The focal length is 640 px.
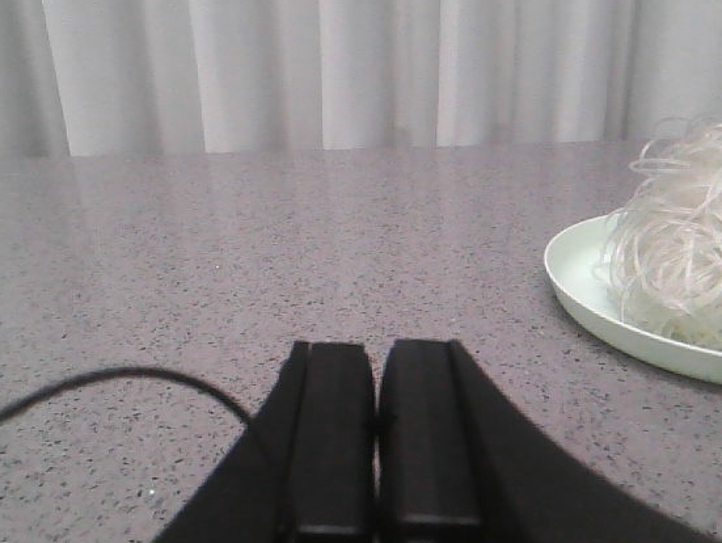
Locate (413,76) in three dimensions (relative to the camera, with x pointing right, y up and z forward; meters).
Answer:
(0.057, 0.213, 0.692)

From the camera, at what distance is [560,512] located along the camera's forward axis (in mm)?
68

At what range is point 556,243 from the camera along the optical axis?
14.64 inches

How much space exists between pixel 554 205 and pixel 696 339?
23.6cm

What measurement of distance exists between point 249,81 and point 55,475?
1.723 feet

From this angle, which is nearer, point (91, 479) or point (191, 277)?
point (91, 479)

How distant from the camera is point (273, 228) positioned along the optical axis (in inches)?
18.65

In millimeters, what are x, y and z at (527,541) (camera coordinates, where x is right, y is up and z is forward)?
(16, -27, 65)

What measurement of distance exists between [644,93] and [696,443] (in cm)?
54.8

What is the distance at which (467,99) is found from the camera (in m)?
0.68

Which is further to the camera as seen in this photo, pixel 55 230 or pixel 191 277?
pixel 55 230

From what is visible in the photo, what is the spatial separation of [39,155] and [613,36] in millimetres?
637

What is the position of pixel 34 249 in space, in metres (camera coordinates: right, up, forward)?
(-0.227, 0.016, 0.457)

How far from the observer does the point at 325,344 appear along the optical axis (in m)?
0.12

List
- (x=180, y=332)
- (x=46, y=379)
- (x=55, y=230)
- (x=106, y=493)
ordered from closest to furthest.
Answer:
(x=106, y=493), (x=46, y=379), (x=180, y=332), (x=55, y=230)

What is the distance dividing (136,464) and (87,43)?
549mm

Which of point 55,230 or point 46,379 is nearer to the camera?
point 46,379

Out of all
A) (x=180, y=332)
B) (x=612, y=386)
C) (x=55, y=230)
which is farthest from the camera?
(x=55, y=230)

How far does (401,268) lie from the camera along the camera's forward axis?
15.68 inches

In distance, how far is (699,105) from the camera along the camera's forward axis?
66.7cm

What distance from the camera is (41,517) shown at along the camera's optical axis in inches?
8.85

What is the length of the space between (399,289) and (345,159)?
31.8 centimetres

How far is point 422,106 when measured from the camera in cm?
70.2
